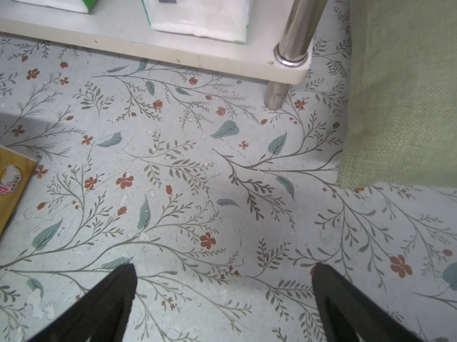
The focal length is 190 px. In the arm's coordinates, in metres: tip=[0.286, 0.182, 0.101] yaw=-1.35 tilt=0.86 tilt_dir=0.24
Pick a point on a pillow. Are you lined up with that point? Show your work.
Pillow: pixel (423, 137)
Where the gripper would land if it went straight down: (227, 266)
Error right in the image ≈ 0.124 m
Error up in the image ≈ 0.074 m
Image right, in the arm's axes = (cos(yaw), sin(yaw)) = (cos(-1.35), sin(-1.35)) = (0.219, -0.976)
Image up, in the arm's axes = (-sin(yaw), cos(yaw)) = (0.976, 0.219)
Move = error right · image right + error up · image up = 0.124 · (0.219, -0.976) + 0.074 · (0.976, 0.219) = (0.099, -0.105) m
New position = tip + move = (0.286, 0.182) + (0.099, -0.105) = (0.385, 0.077) m
Length of the move = √(0.099² + (-0.105)²) = 0.144 m
Lined up (within 0.02 m)? 0.144 ≥ 0.02, so no
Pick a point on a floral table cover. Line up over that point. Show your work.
Floral table cover: pixel (183, 182)
Where the gripper would land if it went straight down: (227, 266)
Error right in the image ≈ -0.047 m
Error up in the image ≈ 0.075 m
Image right, in the arm's axes = (cos(yaw), sin(yaw)) = (cos(-1.35), sin(-1.35)) = (0.219, -0.976)
Image up, in the arm's axes = (-sin(yaw), cos(yaw)) = (0.976, 0.219)
Move = error right · image right + error up · image up = -0.047 · (0.219, -0.976) + 0.075 · (0.976, 0.219) = (0.063, 0.062) m
New position = tip + move = (0.286, 0.182) + (0.063, 0.062) = (0.349, 0.244) m
Length of the move = √(0.063² + 0.062²) = 0.088 m
Lined up to begin with (within 0.02 m)? 0.088 ≥ 0.02, so no
